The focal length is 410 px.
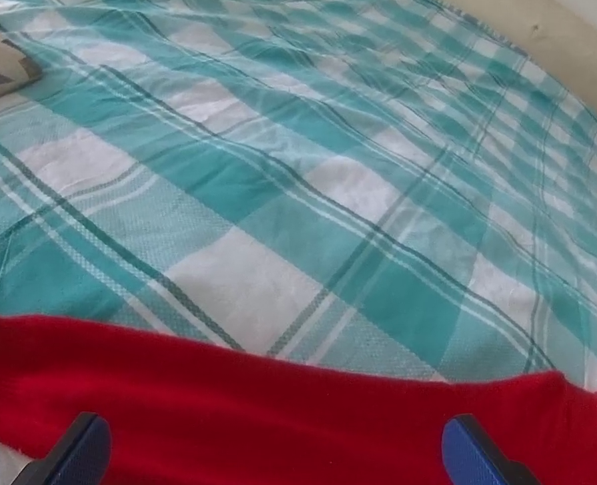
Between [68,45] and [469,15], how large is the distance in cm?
129.9

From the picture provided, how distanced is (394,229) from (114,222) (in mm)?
227

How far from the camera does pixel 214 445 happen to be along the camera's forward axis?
0.572 ft

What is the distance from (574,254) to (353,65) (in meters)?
0.50

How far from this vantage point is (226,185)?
1.041 ft

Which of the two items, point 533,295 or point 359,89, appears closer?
point 533,295

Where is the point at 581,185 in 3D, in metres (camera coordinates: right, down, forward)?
(0.752, -0.178, 0.904)

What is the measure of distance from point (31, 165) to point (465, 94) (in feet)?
3.30

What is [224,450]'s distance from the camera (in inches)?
6.85

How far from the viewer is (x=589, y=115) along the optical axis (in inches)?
42.97

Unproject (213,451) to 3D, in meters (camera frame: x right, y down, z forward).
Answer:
(-0.039, 0.097, 0.172)

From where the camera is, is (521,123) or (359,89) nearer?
(359,89)

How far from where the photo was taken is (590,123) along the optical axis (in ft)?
3.58

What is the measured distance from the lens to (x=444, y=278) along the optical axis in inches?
12.92

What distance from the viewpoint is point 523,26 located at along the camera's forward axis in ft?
3.85

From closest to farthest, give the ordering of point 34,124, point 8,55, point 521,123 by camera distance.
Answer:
point 34,124 → point 8,55 → point 521,123

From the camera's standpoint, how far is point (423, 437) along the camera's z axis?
220 mm
